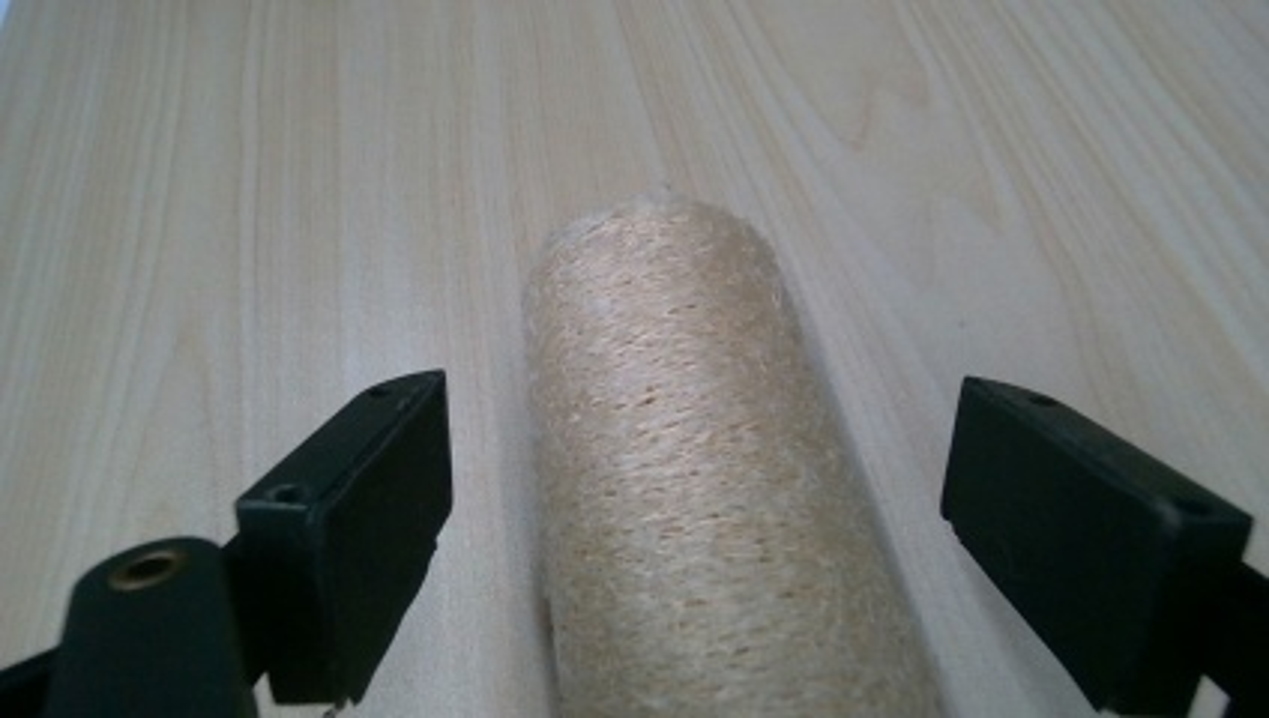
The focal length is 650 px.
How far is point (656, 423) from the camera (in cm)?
8.4
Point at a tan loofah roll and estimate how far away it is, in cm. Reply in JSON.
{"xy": [728, 605], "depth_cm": 7.2}
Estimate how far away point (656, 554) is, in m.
0.077
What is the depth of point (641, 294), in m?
0.093
